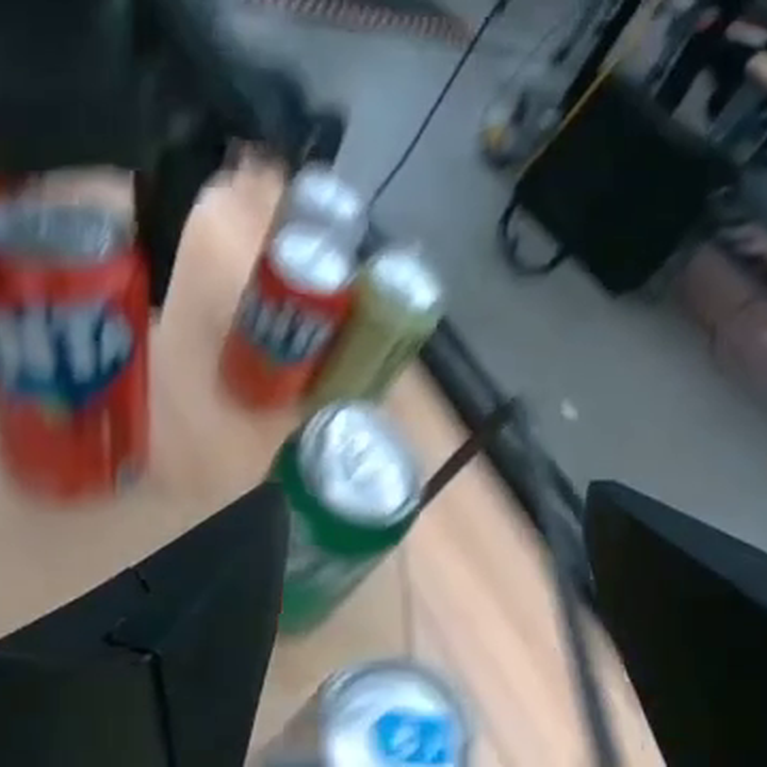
Camera distance of the can at [60, 280]?

249 mm

Across and up/down, how far is the can at [60, 280] from where the TCP is pointing?

127 mm left; 5 mm up

